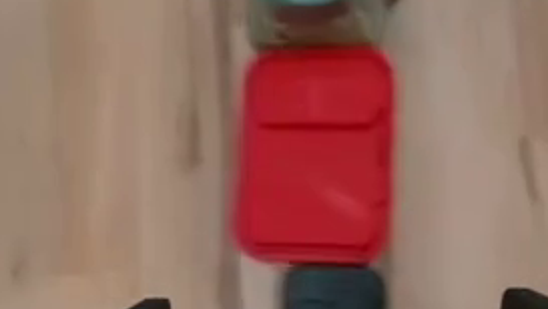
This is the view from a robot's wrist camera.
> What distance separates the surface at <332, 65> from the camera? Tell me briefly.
The camera is 0.20 meters from the surface at <332, 65>.
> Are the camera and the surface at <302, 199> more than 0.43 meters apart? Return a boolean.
False
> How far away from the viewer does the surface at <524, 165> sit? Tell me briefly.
Roughly 0.26 meters.
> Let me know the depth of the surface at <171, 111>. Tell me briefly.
The depth is 0.29 meters.
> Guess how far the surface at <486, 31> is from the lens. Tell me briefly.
About 0.28 meters.
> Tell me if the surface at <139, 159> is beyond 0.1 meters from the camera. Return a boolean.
True
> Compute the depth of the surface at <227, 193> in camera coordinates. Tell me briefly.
About 0.28 meters from the camera.
